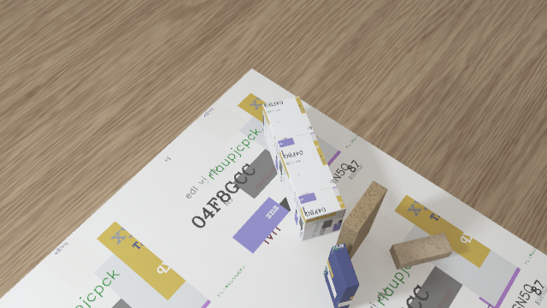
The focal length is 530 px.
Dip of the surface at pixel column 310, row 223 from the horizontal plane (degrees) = 90
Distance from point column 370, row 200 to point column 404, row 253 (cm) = 13
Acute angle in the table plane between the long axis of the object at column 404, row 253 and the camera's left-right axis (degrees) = 14
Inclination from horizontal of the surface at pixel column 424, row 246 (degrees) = 0
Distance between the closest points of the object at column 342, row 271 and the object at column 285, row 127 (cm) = 5
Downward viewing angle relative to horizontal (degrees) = 58
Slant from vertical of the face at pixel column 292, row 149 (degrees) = 90
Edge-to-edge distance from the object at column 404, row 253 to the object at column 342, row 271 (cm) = 8
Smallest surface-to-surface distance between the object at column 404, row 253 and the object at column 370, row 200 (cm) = 4
